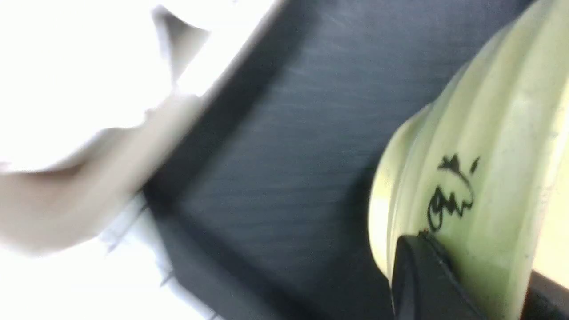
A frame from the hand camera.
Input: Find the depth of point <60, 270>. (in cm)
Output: 25.0 centimetres
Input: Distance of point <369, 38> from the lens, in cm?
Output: 24.2 centimetres
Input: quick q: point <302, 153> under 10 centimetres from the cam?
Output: No
